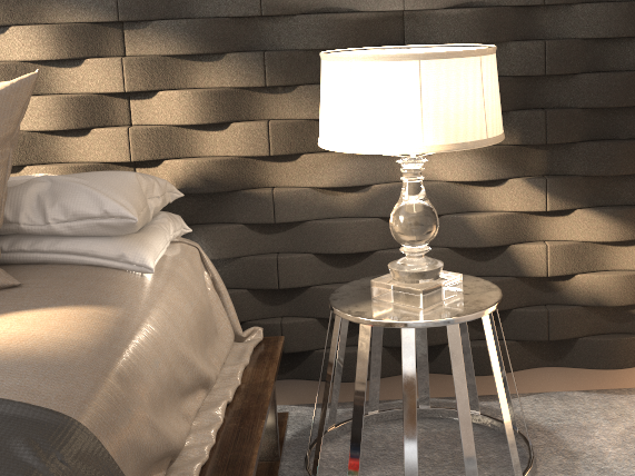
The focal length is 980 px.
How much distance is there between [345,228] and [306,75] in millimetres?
459

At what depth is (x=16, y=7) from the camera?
278cm

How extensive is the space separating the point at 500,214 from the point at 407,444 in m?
0.82

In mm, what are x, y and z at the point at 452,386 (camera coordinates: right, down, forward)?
(421, 463, 3064)

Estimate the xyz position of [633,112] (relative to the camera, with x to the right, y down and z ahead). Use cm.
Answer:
(92, -36, 278)

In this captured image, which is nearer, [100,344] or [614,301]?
[100,344]

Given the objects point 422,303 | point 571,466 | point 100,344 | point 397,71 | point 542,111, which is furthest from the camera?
point 542,111

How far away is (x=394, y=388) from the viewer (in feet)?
10.1

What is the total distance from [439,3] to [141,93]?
893 mm

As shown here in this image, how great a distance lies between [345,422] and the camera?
285cm

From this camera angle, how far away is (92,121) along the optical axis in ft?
9.33

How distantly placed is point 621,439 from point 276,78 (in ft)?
4.59

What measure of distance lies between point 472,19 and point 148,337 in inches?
50.7

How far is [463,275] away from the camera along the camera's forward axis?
2.68 meters

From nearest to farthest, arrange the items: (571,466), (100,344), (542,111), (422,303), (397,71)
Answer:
(100,344)
(397,71)
(422,303)
(571,466)
(542,111)

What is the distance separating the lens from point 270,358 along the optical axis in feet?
9.02

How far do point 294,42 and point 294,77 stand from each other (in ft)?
0.32

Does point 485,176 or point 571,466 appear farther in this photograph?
point 485,176

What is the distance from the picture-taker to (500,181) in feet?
9.33

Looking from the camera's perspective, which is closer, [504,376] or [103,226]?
[103,226]

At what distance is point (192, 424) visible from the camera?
90.7 inches

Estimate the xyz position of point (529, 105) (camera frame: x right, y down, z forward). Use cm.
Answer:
(62, -39, 280)

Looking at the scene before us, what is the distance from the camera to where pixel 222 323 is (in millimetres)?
2769
